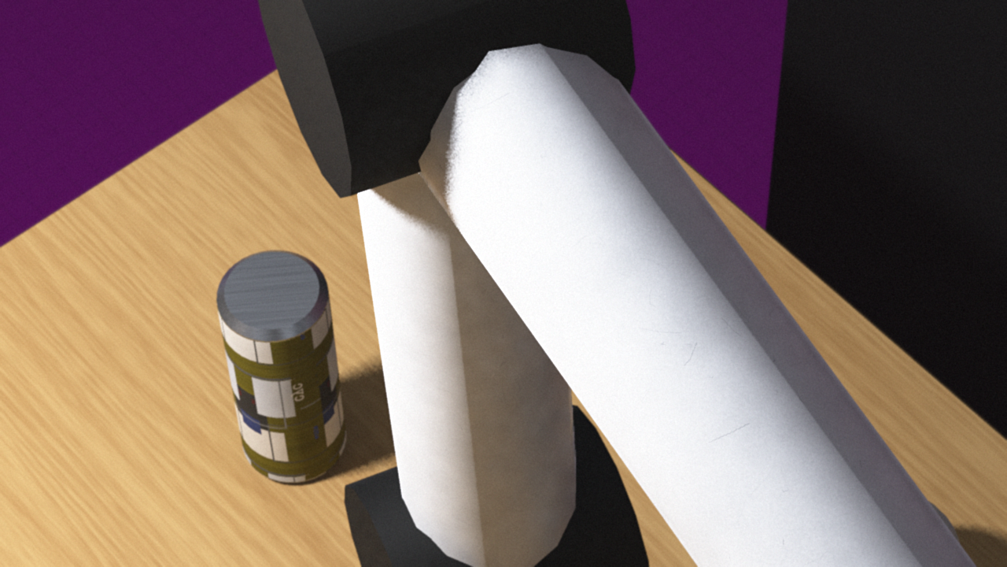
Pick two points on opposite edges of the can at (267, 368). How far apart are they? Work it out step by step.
Real size: about 5.2 cm
Endpoints: (230, 375), (336, 357)
Apparent size = sqrt((336 - 230)^2 + (375 - 357)^2) = 108 px
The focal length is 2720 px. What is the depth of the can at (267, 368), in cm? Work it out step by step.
Depth = focal length * real size / apparent size = 2720 * 5.2 / 108 = 131.0 cm
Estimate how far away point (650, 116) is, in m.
2.47
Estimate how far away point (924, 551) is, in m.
0.85
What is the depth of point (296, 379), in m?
1.30
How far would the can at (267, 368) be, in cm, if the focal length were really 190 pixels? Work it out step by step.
Depth = focal length * real size / apparent size = 190 * 5.2 / 108 = 9.1 cm
